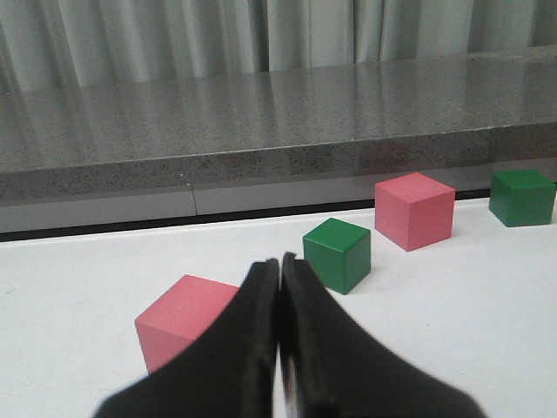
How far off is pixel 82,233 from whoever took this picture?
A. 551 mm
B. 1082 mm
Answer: A
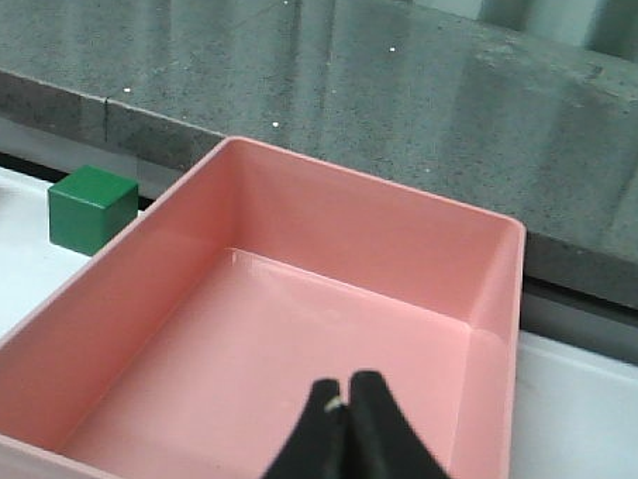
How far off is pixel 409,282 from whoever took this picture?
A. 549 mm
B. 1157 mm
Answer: A
